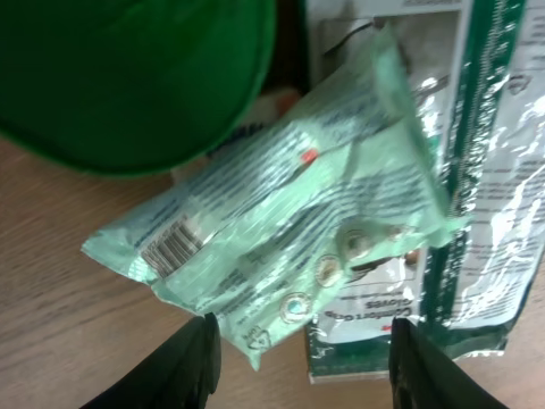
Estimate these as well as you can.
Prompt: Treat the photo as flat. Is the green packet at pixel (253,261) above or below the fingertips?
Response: above

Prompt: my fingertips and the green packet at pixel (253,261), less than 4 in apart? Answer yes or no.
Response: yes

